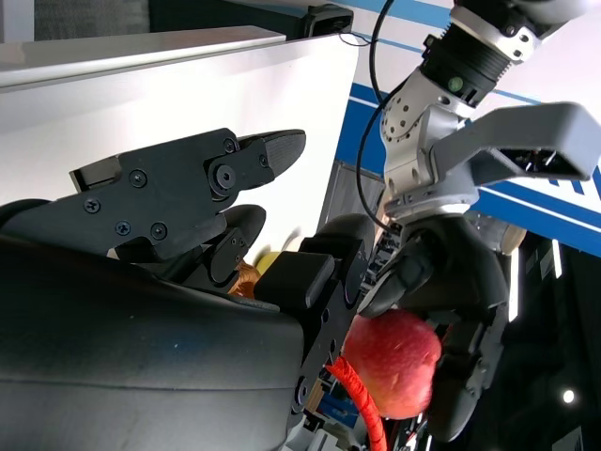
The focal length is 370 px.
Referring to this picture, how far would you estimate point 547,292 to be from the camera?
11.995 ft

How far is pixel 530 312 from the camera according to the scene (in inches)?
148.45

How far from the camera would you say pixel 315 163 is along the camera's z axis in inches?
21.93

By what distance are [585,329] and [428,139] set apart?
3.56 m

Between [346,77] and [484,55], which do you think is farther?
[346,77]

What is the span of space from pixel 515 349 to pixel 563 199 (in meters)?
3.29

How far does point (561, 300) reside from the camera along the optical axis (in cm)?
342.3

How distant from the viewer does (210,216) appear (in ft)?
0.29

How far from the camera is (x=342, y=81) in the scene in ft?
1.74

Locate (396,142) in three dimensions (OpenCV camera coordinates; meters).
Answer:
(0.085, -0.078, 0.338)

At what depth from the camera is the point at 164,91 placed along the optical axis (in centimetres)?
23.6

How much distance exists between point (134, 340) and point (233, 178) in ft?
0.15

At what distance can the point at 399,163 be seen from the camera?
32.8cm

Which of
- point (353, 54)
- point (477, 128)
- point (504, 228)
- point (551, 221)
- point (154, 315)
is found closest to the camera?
point (154, 315)

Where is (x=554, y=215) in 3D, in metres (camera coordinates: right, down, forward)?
(0.706, -0.036, 1.031)

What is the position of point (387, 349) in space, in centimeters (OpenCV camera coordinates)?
(5.8, 8.3, 25.5)

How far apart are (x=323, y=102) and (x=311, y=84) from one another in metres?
0.06

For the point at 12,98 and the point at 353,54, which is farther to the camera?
the point at 353,54

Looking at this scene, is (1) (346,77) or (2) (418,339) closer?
(2) (418,339)

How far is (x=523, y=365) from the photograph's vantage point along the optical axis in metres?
3.44

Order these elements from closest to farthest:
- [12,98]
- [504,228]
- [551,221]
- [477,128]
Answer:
[12,98]
[477,128]
[551,221]
[504,228]

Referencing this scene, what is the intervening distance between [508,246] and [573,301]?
2.58 metres

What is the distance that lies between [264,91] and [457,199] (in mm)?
198
